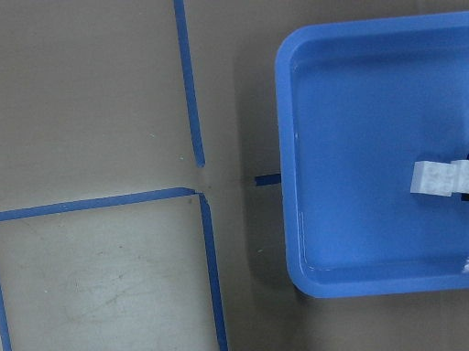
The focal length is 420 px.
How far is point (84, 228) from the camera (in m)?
0.46
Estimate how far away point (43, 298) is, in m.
0.47
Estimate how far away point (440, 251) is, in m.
0.45
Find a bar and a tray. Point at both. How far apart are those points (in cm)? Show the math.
Bar: pixel (436, 176), depth ~ 41.9 cm
Tray: pixel (288, 184), depth ~ 41.5 cm
Gap in the image plane ~ 14.9 cm
Depth gap = 41.9 - 41.5 = 0.4 cm
Distance = sqrt(gap in the image plane**2 + depth gap**2) = sqrt(14.9**2 + 0.4**2) = 14.9 cm
